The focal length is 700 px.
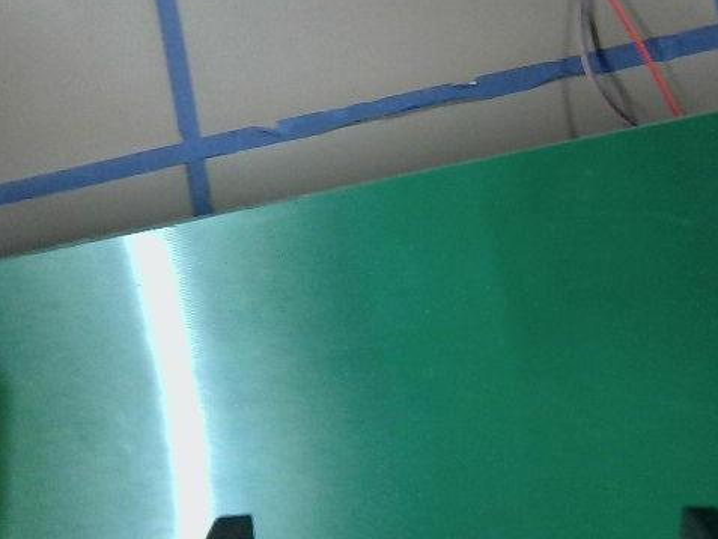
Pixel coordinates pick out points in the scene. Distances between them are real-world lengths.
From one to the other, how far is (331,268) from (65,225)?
165 mm

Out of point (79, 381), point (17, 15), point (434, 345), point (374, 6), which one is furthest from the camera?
point (17, 15)

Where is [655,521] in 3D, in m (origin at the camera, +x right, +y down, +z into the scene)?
(0.096, 0.081, 0.217)

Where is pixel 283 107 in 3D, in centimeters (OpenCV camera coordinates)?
(-3.4, -7.3, 31.9)

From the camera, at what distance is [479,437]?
0.763 feet

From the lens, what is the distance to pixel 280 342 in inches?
9.82

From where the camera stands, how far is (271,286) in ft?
0.820

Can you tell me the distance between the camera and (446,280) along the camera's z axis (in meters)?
0.235

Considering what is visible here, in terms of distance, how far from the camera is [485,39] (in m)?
0.298

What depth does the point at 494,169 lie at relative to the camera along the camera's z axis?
0.230m

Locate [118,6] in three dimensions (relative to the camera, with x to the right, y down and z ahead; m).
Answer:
(-0.113, -0.123, 0.337)

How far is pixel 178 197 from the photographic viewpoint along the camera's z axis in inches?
13.04

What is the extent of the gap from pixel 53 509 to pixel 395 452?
5.22 inches

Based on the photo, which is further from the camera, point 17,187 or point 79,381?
point 17,187

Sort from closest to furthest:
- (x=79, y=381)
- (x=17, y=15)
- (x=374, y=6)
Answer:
1. (x=79, y=381)
2. (x=374, y=6)
3. (x=17, y=15)

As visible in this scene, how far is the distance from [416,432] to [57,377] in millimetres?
136

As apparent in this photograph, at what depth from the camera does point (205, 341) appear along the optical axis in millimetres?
256

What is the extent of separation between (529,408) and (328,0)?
0.656 feet

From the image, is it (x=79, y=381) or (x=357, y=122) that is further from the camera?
(x=357, y=122)

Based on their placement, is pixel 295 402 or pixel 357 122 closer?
pixel 295 402

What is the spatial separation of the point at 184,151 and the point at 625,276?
207mm

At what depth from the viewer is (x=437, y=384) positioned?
0.236m
